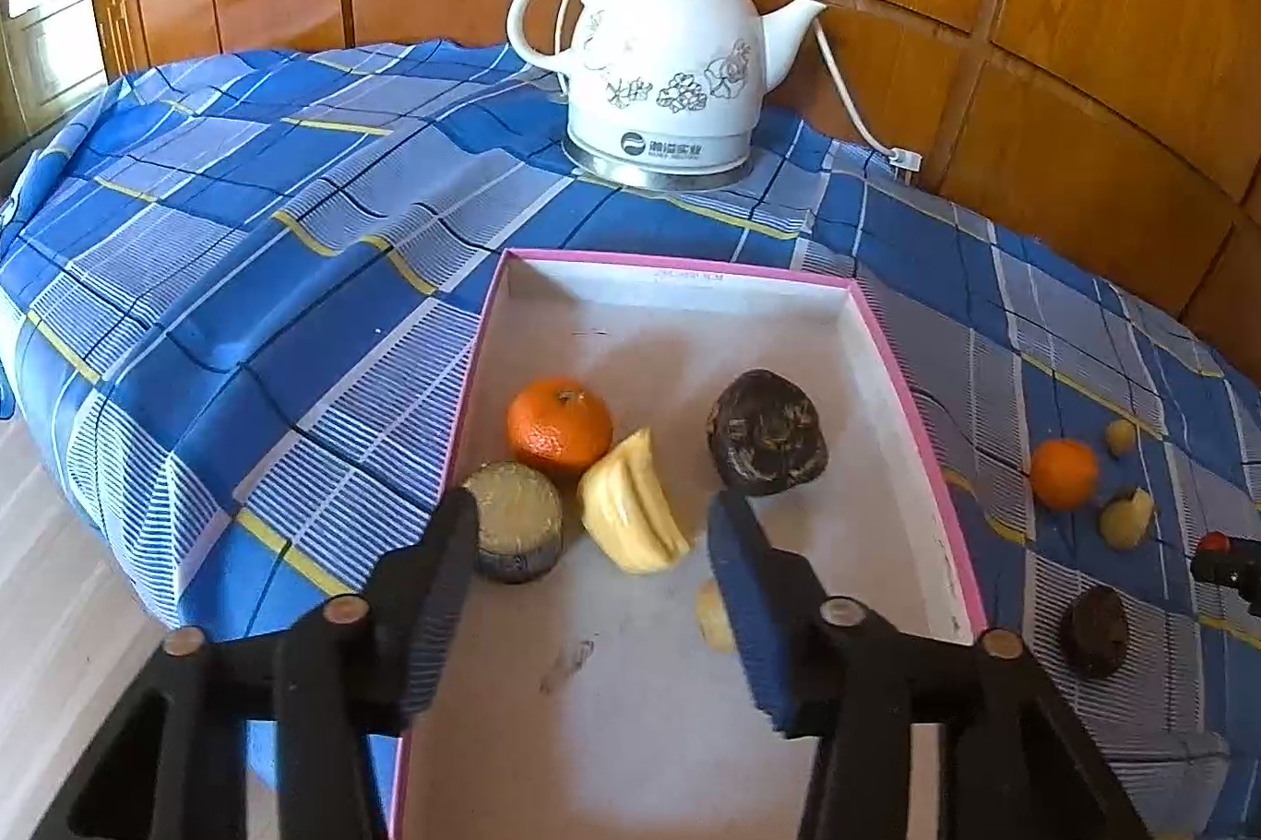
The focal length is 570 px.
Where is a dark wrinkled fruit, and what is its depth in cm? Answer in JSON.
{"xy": [767, 433], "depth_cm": 20.8}
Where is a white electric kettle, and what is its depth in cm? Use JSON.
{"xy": [670, 65], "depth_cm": 33.6}
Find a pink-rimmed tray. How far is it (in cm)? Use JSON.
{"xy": [818, 538], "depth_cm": 20.3}
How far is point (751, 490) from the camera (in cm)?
20.8
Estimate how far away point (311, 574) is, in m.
0.18
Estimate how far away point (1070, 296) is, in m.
0.37
